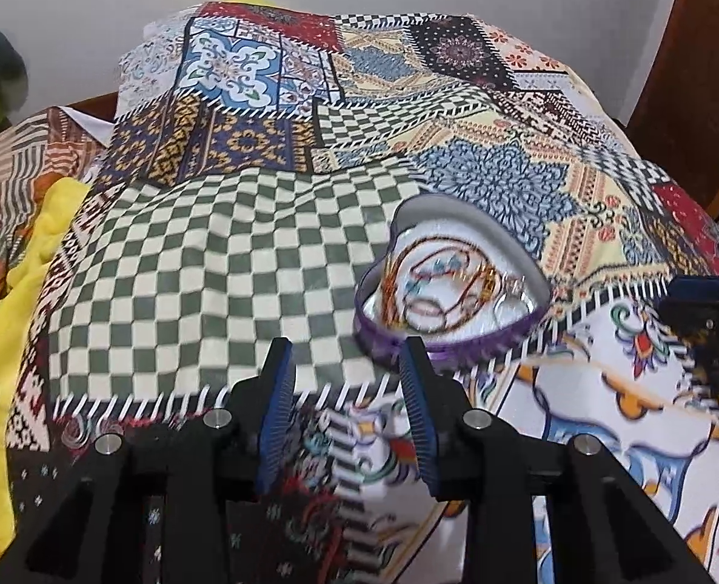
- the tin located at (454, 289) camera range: 18.9 cm
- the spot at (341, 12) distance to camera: 103.4 cm
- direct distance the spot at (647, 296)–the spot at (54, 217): 52.8 cm
